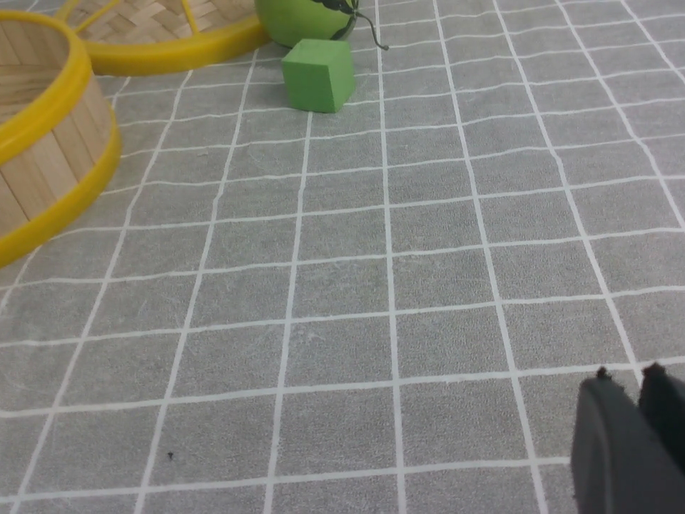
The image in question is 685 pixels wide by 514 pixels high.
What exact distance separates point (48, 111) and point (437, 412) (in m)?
0.258

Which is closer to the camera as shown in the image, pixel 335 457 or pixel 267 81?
pixel 335 457

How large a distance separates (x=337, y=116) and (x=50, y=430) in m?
0.256

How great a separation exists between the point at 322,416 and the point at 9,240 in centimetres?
20.8

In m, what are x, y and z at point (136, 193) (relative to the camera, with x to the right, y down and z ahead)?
(-0.123, -0.038, 0.394)

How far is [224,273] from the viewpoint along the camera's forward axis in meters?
0.330

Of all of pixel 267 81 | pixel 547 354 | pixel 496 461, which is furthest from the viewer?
pixel 267 81

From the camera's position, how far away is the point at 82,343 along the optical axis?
307 mm

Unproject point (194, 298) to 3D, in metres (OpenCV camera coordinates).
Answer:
(-0.072, 0.020, 0.319)

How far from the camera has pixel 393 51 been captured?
19.20 inches

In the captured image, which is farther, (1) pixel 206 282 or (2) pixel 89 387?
(1) pixel 206 282

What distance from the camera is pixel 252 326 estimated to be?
0.300 meters

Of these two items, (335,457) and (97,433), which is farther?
(97,433)

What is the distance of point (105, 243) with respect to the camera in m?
0.362

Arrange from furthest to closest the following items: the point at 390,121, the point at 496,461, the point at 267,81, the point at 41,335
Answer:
the point at 267,81 → the point at 390,121 → the point at 41,335 → the point at 496,461

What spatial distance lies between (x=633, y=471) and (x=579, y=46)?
1.434 ft

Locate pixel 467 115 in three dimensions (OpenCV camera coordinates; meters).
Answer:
(0.080, -0.090, 0.410)

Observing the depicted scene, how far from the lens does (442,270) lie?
31.1cm

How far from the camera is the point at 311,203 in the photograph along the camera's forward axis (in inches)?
14.35

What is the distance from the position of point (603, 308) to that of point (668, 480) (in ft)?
0.701

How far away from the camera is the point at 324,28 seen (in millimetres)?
466

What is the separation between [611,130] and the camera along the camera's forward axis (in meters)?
0.379

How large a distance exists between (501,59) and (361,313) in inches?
9.96
